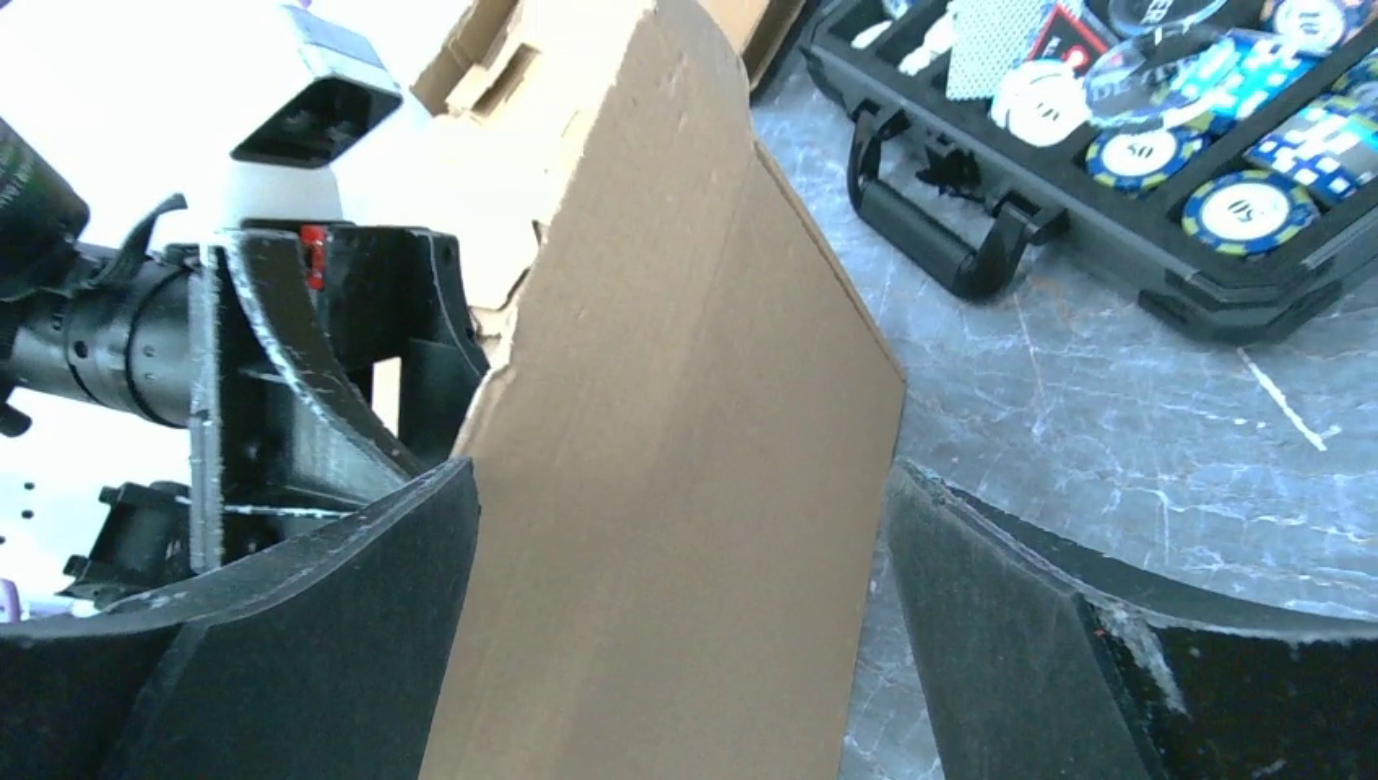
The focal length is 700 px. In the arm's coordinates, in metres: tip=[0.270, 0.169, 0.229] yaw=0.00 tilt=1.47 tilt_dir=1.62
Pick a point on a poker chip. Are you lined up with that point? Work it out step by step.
Poker chip: at (1250, 207)
Where the gripper would land if it went straight down: (919, 664)
Gap right in the image ≈ 0.170 m
Gap up in the image ≈ 0.146 m
Image right, in the arm's axes = (cos(yaw), sin(yaw)) = (cos(0.00), sin(0.00)) = (1.000, 0.000)
Image up, in the arm's axes = (-sin(yaw), cos(yaw)) = (0.000, 1.000)
Move = gap right · image right + gap up · image up = 0.170 · (1.000, 0.000) + 0.146 · (0.000, 1.000) = (0.170, 0.146) m
New position = tip + move = (0.270, 0.169) + (0.170, 0.146) = (0.440, 0.315) m
Length of the move = √(0.170² + 0.146²) = 0.224 m
Lined up (within 0.02 m)? 0.224 ≥ 0.02, so no
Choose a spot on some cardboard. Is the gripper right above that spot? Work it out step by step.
Cardboard: at (676, 437)
Where the gripper would land if it went straight down: (919, 664)
Gap right in the image ≈ -0.023 m
Gap up in the image ≈ 0.033 m
Image right, in the arm's axes = (cos(yaw), sin(yaw)) = (cos(0.00), sin(0.00)) = (1.000, 0.000)
Image up, in the arm's axes = (-sin(yaw), cos(yaw)) = (0.000, 1.000)
Move = gap right · image right + gap up · image up = -0.023 · (1.000, 0.000) + 0.033 · (0.000, 1.000) = (-0.023, 0.033) m
New position = tip + move = (0.270, 0.169) + (-0.023, 0.033) = (0.247, 0.202) m
Length of the move = √((-0.023)² + 0.033²) = 0.040 m
Lined up (within 0.02 m)? 0.040 ≥ 0.02, so no
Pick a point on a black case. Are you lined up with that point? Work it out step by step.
Black case: at (1237, 301)
Where the gripper would land if it went straight down: (919, 664)
Gap right in the image ≈ 0.151 m
Gap up in the image ≈ 0.104 m
Image right, in the arm's axes = (cos(yaw), sin(yaw)) = (cos(0.00), sin(0.00)) = (1.000, 0.000)
Image up, in the arm's axes = (-sin(yaw), cos(yaw)) = (0.000, 1.000)
Move = gap right · image right + gap up · image up = 0.151 · (1.000, 0.000) + 0.104 · (0.000, 1.000) = (0.151, 0.104) m
New position = tip + move = (0.270, 0.169) + (0.151, 0.104) = (0.421, 0.273) m
Length of the move = √(0.151² + 0.104²) = 0.183 m
Lined up (within 0.02 m)? 0.183 ≥ 0.02, so no
